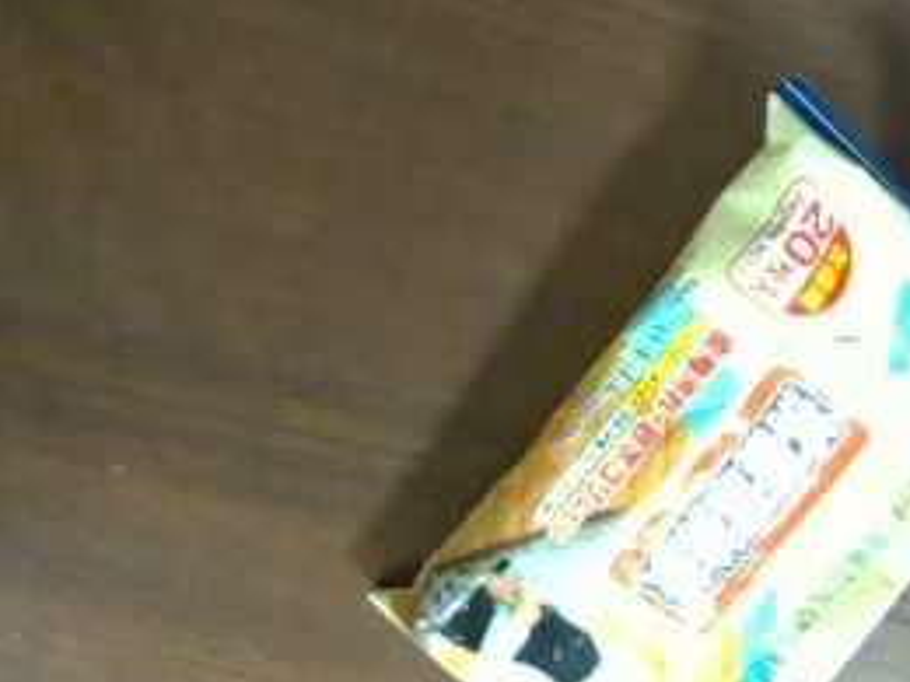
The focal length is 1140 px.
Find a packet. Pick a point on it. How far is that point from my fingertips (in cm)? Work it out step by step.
Where the fingertips would meet: pixel (488, 631), depth ~ 9.5 cm
Packet: pixel (649, 599), depth ~ 34.6 cm
Ahead = object depth - fingertip depth = 34.6 - 9.5 = 25.1 cm
Right of the fingertips ~ 4.6 cm
Down from the fingertips ~ 7.9 cm
Total distance = sqrt(ahead**2 + right**2 + down**2) = sqrt(25.1**2 + 4.6**2 + 7.9**2) = 26.7 cm
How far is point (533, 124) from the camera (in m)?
0.376
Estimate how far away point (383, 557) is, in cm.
37.6
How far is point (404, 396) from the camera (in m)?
0.375
